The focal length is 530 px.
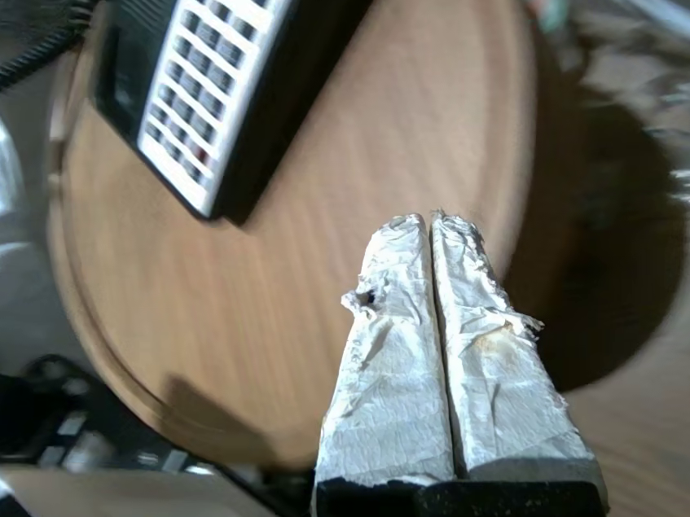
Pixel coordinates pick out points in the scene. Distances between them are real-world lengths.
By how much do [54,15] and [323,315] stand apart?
19.17 inches

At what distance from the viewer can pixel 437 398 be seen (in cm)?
8.0

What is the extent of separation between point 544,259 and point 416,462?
211mm

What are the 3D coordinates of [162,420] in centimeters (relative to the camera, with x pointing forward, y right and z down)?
(38.0, -12.9, 11.5)

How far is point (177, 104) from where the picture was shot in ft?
1.032

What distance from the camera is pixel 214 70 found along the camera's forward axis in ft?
0.952

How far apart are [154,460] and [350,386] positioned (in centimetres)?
55.3

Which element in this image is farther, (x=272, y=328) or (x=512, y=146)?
(x=272, y=328)

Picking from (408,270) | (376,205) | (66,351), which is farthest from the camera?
(66,351)

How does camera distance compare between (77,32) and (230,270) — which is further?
(77,32)

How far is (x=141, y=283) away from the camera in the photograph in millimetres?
405

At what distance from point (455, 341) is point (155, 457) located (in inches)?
22.04

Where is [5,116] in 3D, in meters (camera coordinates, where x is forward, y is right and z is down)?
(0.592, -0.367, -0.154)

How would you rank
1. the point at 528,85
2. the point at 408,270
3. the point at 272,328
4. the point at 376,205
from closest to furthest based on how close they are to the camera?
the point at 408,270 < the point at 528,85 < the point at 376,205 < the point at 272,328

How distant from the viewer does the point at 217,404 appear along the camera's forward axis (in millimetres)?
356

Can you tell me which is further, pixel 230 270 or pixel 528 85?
pixel 230 270

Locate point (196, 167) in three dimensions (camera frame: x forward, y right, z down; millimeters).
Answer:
(312, -86, -53)

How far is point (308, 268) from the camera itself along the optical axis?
0.307 meters

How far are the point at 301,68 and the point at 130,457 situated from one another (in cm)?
48.5

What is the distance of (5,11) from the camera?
1.750 ft

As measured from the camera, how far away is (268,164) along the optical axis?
317 mm

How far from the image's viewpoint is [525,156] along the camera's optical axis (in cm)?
22.4

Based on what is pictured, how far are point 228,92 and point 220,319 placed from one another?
14.9 centimetres
